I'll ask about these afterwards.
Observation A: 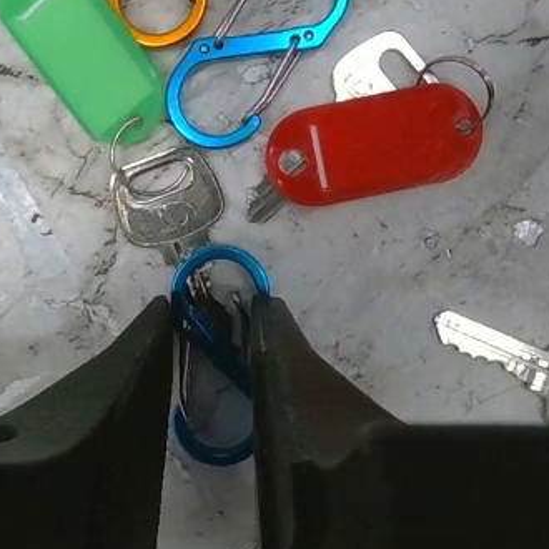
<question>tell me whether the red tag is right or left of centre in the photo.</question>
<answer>right</answer>
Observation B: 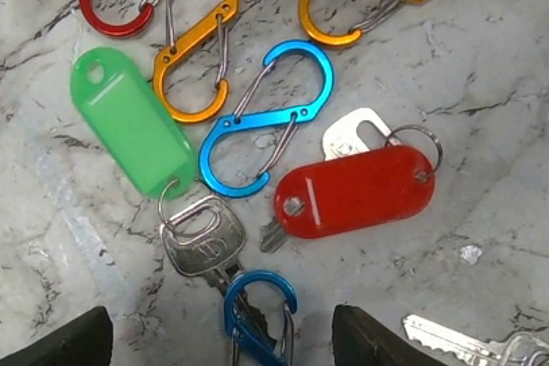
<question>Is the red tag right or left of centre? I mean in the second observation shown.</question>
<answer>right</answer>
